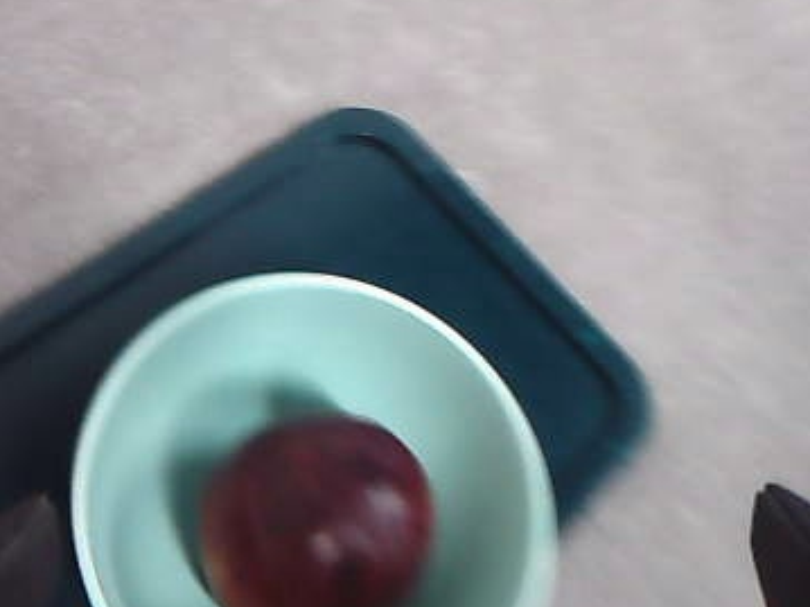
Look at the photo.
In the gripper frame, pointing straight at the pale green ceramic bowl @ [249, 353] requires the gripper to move down.
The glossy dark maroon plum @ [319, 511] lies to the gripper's left.
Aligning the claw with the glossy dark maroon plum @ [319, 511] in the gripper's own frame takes 1.0 inches to the left and 3.1 inches down.
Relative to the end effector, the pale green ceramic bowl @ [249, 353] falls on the left.
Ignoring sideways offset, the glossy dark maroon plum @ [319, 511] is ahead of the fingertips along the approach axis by 4.7 inches.
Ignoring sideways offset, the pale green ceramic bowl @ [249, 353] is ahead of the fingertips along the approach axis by 6.6 inches.
